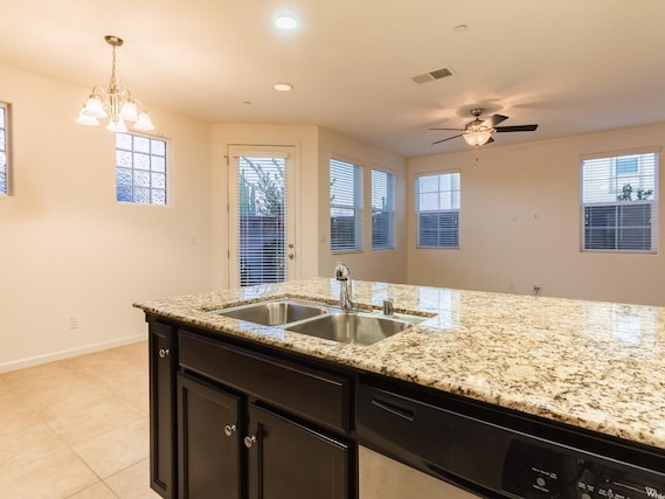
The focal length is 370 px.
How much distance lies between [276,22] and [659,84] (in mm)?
3814

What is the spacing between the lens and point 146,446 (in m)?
2.13

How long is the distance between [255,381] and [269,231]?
3.90 metres

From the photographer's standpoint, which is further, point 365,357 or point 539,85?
point 539,85

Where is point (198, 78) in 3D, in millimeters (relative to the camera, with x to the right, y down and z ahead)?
(-1268, -1609, 3453)

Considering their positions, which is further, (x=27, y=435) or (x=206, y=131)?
(x=206, y=131)

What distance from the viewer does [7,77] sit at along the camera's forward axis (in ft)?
10.4

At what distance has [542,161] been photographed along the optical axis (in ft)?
19.0

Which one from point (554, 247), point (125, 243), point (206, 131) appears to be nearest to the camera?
point (125, 243)

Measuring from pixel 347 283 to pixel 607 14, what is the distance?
8.66 feet

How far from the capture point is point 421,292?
1890 millimetres

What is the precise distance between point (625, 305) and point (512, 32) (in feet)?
7.03

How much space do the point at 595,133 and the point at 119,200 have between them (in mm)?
6363

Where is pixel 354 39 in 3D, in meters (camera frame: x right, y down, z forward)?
(0.17, -1.59, 2.78)

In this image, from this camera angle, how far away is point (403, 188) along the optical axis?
7126mm

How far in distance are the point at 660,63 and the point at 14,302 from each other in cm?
609

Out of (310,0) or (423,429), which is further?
(310,0)

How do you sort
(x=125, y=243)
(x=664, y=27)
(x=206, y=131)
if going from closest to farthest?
(x=664, y=27), (x=125, y=243), (x=206, y=131)

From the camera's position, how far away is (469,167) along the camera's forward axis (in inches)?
255

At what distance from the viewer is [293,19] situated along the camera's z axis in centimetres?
252

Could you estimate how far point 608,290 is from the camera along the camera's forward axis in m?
5.38

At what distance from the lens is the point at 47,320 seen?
3.47 meters

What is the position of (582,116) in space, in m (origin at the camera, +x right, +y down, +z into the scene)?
(3.11, -1.66, 4.61)
